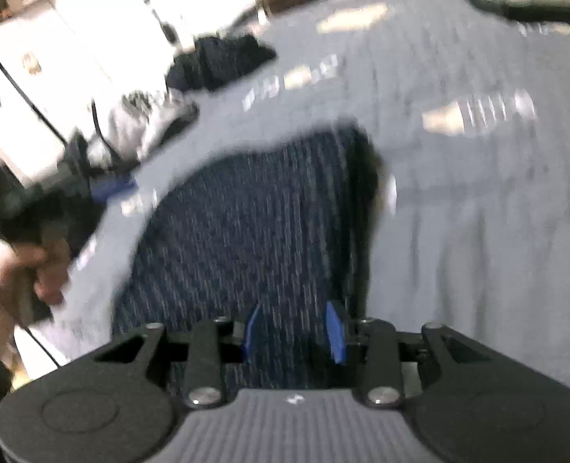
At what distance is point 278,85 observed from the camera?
22.76 inches

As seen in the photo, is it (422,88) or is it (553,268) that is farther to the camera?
(422,88)

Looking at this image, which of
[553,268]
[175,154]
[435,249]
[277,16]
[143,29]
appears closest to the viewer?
[553,268]

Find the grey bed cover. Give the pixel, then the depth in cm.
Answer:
(483, 204), 21.1 cm

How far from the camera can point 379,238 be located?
24.3 centimetres

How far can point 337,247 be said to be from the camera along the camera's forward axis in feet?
0.729

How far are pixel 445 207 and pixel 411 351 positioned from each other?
0.607 feet

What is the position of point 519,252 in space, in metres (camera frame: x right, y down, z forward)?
(0.169, 0.015, 0.173)

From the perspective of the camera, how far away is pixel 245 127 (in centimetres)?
51.7

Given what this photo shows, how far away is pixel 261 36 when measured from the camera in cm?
104.1

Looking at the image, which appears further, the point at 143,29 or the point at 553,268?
the point at 143,29

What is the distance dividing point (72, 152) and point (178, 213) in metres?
0.576

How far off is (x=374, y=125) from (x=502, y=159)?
0.169 meters

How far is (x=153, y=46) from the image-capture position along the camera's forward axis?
1.890m

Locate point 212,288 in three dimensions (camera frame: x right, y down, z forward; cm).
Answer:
(-5.8, 4.5, 23.5)

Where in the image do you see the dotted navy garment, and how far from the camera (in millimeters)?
[249, 221], 268 millimeters

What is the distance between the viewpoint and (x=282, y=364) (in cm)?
16.7

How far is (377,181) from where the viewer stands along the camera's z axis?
11.23 inches

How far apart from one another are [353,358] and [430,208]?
0.628 feet
